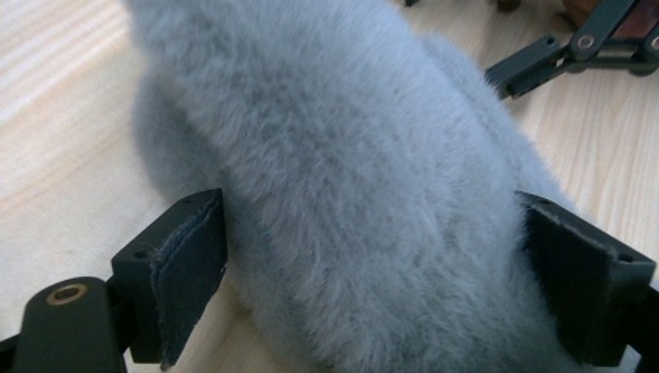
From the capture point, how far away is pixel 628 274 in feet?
0.209

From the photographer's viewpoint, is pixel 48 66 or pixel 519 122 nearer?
pixel 48 66

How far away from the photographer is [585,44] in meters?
0.131

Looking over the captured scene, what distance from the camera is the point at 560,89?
0.626 feet

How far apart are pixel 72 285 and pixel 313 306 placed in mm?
48

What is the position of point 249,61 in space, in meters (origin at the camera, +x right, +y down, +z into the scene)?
(-0.020, -0.031, 0.084)

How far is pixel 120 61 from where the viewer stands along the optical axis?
0.453ft

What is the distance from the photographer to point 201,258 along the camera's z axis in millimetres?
79

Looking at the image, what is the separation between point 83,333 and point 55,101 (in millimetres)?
114

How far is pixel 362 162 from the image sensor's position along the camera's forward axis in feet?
0.263

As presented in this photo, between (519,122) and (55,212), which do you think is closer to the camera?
(55,212)

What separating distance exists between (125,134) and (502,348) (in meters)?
0.139

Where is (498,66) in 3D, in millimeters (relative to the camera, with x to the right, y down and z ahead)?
(71, -51, 142)

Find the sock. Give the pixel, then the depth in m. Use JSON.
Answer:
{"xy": [342, 156], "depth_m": 0.080}

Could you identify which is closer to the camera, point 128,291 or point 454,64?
point 128,291

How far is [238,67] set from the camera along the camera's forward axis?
0.275 feet

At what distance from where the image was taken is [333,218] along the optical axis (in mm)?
79

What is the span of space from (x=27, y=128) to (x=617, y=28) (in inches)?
8.82
